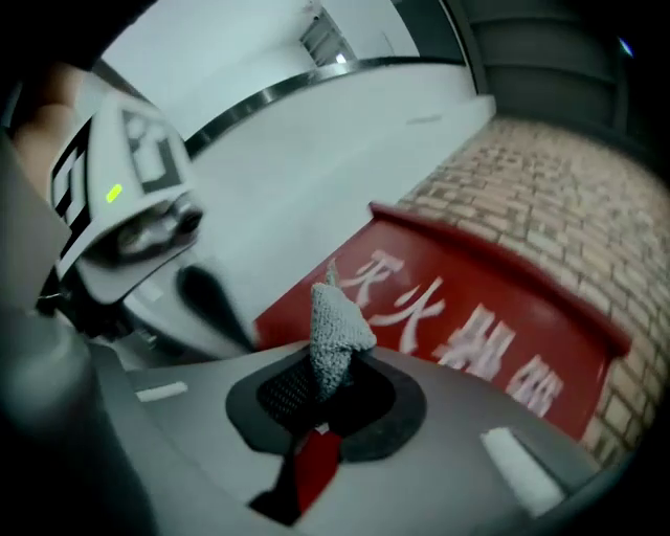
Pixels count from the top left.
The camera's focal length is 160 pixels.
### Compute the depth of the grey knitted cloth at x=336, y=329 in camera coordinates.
8.2 cm.

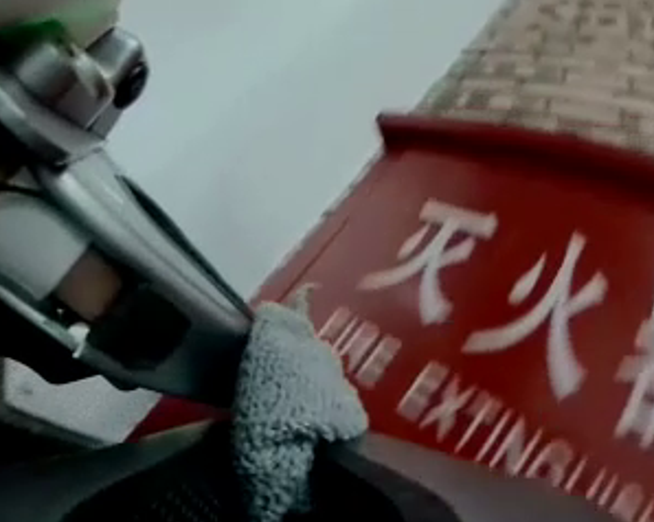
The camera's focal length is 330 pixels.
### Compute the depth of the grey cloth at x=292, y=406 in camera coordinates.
8.2 cm.

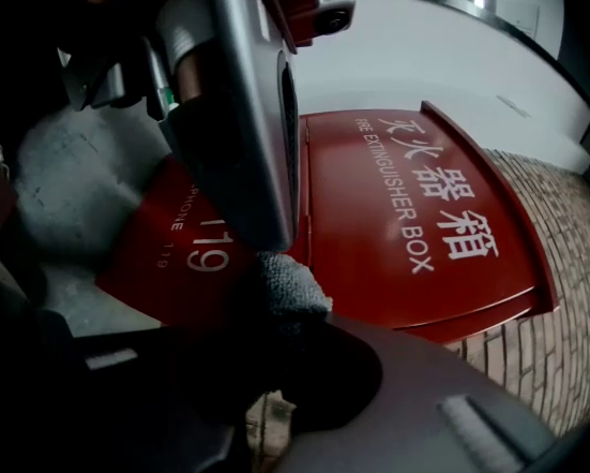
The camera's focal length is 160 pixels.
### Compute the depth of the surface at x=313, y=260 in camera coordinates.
12.3 cm.

